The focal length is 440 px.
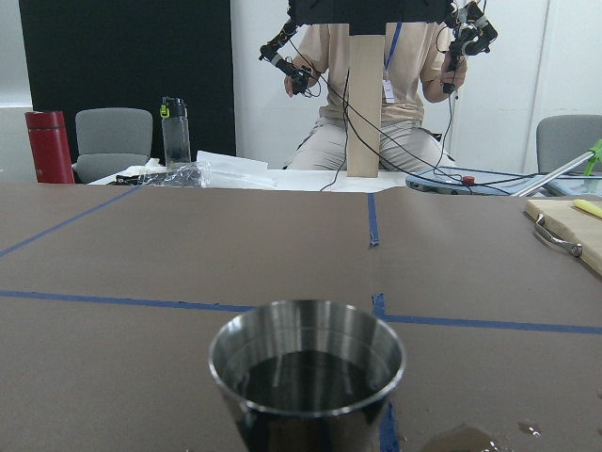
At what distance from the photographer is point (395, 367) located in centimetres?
10.8

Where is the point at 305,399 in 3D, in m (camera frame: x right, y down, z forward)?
(0.001, 0.049, 0.127)

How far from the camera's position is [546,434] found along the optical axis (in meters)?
0.23

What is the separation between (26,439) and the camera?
0.756 feet

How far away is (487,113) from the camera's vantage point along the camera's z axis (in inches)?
97.00

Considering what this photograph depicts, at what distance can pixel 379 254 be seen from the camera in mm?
468

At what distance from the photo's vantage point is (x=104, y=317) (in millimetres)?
349

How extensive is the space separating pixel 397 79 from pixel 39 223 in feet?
4.60

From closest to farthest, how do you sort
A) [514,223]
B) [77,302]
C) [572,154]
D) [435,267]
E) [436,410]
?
[436,410]
[77,302]
[435,267]
[514,223]
[572,154]

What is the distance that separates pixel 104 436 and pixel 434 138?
61.28 inches

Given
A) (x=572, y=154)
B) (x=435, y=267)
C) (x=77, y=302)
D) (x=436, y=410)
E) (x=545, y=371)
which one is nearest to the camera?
(x=436, y=410)

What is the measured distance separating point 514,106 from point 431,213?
7.177 ft

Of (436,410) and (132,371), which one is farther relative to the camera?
(132,371)

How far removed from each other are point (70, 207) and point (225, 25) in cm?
198.6

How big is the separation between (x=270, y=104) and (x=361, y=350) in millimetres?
2551

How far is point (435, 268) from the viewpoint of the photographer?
0.43 metres

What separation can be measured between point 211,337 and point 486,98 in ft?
8.26

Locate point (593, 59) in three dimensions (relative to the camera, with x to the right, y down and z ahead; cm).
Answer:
(155.8, -90.1, 232.2)

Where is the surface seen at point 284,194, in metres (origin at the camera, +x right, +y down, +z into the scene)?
(-0.028, -0.055, 0.711)

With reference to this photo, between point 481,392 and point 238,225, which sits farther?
point 238,225

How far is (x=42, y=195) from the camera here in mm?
712

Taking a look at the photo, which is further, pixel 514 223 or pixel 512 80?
pixel 512 80

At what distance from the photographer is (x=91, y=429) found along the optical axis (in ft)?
0.78
